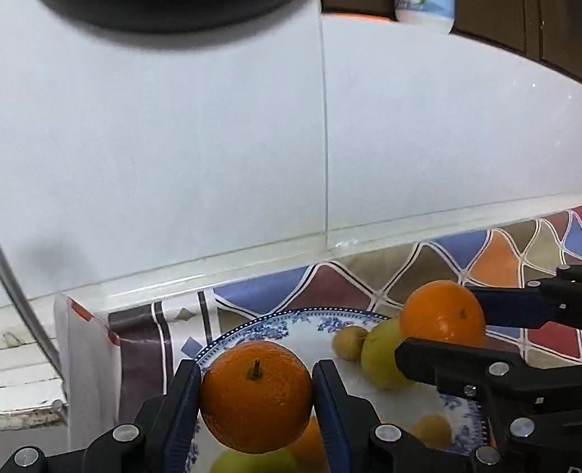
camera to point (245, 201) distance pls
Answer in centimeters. Depth: 27.0 centimeters.
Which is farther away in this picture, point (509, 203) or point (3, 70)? Point (509, 203) lies farther out.
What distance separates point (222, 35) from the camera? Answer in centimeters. 20.7 centimeters.
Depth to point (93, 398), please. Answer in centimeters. Point (93, 398) sits about 17.7 centimeters away.
